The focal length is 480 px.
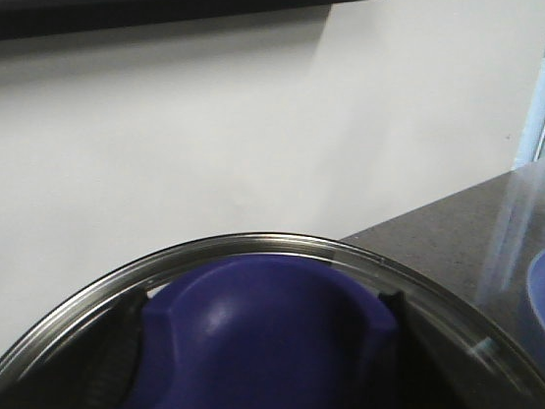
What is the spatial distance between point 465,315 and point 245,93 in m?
0.319

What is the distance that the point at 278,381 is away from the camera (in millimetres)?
101

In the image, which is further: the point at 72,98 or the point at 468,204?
the point at 468,204

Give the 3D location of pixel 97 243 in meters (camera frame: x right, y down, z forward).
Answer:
(-0.152, 0.034, 0.422)

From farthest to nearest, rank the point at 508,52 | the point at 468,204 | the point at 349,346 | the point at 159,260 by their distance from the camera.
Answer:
the point at 468,204 > the point at 508,52 > the point at 159,260 > the point at 349,346

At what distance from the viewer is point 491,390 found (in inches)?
2.96

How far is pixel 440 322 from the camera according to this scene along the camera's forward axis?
160 mm

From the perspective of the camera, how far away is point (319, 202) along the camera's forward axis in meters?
0.562

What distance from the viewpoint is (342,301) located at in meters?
0.104

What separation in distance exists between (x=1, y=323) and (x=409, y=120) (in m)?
0.473

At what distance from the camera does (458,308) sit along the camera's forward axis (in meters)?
0.164

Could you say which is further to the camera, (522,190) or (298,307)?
(522,190)

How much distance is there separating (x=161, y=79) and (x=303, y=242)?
262mm

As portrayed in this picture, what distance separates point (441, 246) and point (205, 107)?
1.173 ft

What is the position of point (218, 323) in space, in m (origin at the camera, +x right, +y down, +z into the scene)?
(-0.012, 0.025, 0.104)

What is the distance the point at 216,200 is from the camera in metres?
0.474

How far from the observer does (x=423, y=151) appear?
0.629 meters

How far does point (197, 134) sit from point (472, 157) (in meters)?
0.448

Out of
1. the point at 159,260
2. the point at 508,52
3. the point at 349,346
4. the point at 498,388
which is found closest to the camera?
the point at 498,388

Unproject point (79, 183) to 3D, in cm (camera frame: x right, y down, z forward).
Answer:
(-15.5, -1.7, 38.6)

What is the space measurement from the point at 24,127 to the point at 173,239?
17.3 cm

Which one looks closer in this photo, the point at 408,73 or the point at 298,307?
the point at 298,307

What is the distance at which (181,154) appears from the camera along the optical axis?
0.428 m
